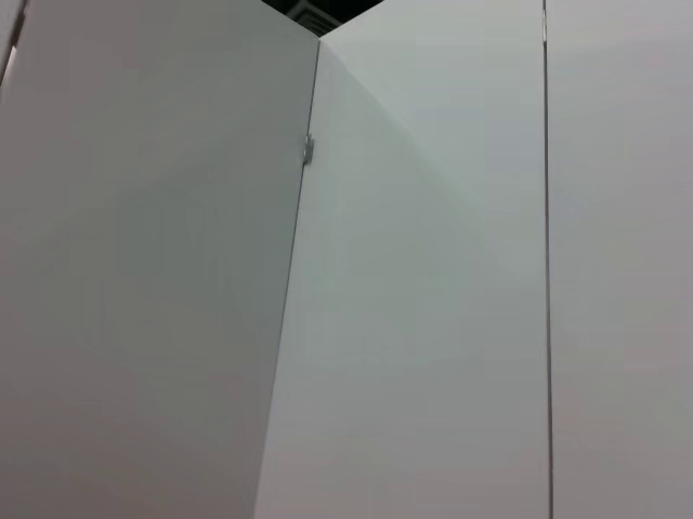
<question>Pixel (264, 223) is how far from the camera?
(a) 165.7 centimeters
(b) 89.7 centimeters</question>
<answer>b</answer>
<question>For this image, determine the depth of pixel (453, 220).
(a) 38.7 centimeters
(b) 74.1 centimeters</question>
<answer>b</answer>
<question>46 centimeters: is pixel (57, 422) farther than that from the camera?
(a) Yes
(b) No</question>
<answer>a</answer>
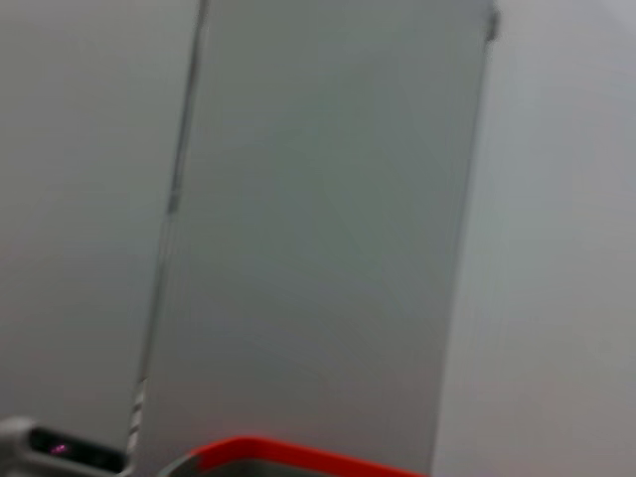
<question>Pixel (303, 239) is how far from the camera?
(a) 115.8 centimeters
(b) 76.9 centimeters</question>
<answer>b</answer>
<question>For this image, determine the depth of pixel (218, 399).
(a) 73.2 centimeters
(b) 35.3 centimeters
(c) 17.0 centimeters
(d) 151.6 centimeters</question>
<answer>a</answer>
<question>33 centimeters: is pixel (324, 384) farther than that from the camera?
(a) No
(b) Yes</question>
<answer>b</answer>
